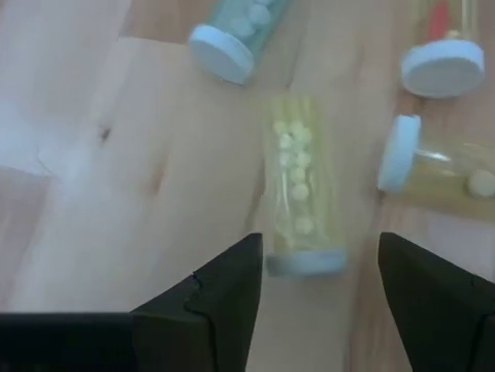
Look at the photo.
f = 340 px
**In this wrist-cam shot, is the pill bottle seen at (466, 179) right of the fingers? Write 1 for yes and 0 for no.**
1

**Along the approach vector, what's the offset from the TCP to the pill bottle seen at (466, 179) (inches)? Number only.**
0.8

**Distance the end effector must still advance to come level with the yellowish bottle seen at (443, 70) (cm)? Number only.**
2.4

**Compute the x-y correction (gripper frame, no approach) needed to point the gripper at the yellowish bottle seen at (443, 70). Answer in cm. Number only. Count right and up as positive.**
(4.2, 5.3)

